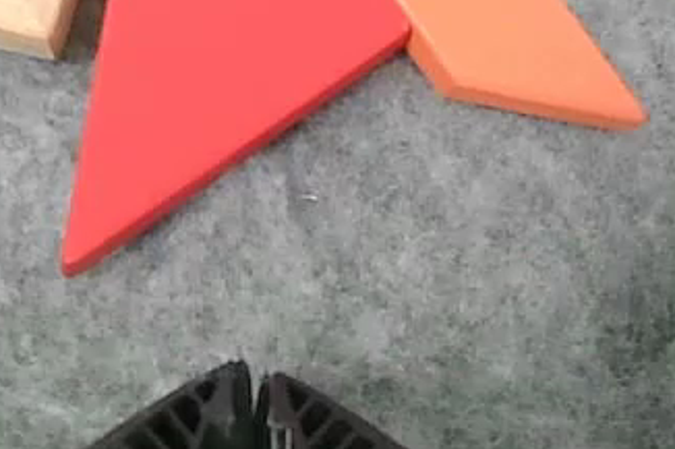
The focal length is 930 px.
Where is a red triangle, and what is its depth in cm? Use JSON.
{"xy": [245, 13], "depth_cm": 14.9}
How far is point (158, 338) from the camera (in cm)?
14.7
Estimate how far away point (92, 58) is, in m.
0.154
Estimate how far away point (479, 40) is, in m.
0.157
